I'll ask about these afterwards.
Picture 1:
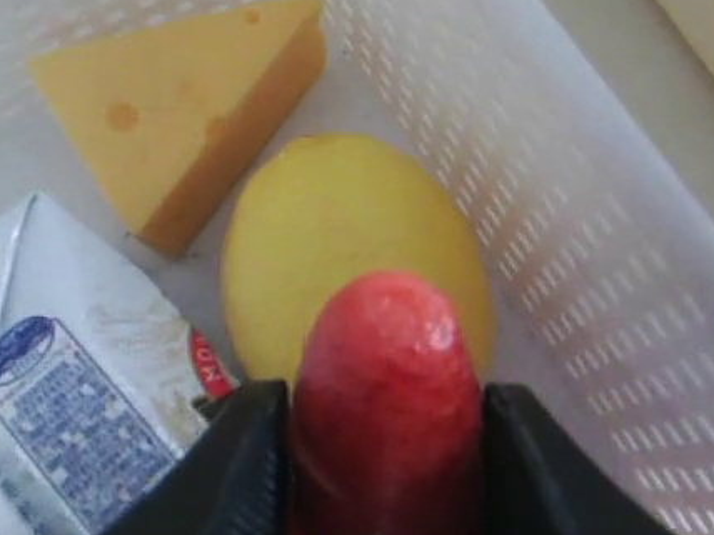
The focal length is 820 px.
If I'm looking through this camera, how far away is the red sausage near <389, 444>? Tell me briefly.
Close to 97 millimetres.
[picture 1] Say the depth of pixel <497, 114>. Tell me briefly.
156 millimetres.
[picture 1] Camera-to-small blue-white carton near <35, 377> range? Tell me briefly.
It's about 152 millimetres away.
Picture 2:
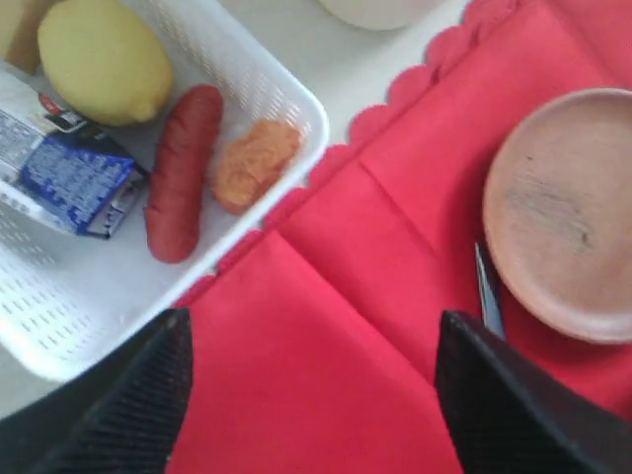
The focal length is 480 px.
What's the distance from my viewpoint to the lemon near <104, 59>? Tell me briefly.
Its depth is about 223 millimetres.
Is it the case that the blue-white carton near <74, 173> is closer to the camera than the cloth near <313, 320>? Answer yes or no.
yes
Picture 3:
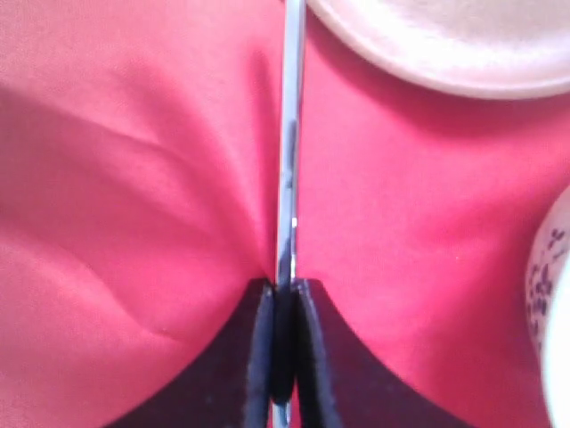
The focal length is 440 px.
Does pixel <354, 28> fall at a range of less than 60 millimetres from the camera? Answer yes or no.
no
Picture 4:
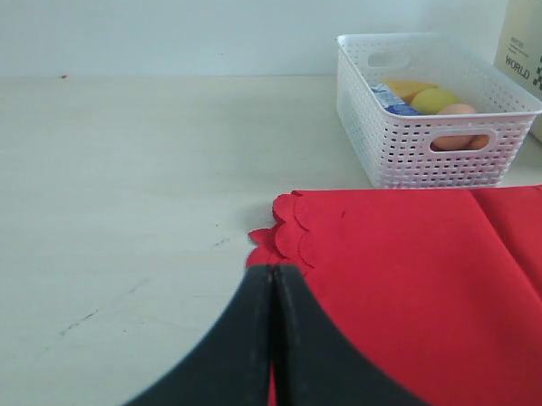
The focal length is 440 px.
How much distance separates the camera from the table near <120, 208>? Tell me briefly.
Close to 412 millimetres.
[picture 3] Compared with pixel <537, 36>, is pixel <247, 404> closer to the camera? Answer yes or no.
yes
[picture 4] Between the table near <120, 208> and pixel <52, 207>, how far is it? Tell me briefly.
My estimate is 62 millimetres.
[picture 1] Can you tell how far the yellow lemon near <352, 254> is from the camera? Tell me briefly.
Its depth is about 155 millimetres.
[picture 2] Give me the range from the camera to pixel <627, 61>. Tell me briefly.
Depth: 303 millimetres.
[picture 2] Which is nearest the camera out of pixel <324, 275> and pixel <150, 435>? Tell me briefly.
Going with pixel <150, 435>.
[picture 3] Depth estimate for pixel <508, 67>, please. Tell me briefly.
Close to 129 millimetres.
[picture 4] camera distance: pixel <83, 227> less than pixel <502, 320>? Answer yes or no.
no
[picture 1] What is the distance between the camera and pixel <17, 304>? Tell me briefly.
I'd say 156 millimetres.
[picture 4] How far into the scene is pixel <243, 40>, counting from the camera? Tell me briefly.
Pixel <243, 40> sits about 622 millimetres away.
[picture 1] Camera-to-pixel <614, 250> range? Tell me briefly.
That's 142 millimetres.
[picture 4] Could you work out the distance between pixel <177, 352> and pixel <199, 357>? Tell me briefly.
About 240 millimetres apart.
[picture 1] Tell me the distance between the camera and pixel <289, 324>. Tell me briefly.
Close to 155 millimetres.
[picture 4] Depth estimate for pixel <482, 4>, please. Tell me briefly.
Close to 607 millimetres.
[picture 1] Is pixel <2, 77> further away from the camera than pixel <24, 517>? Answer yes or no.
yes
